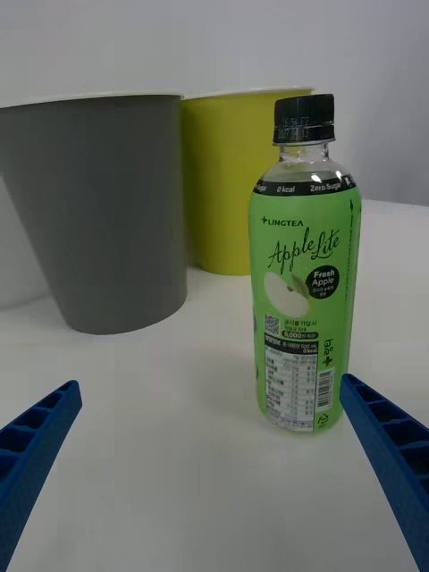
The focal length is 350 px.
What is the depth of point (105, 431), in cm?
25.3
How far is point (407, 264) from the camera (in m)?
0.479
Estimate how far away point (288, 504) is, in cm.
19.1
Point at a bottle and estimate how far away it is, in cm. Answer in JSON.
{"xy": [304, 268], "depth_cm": 18.3}
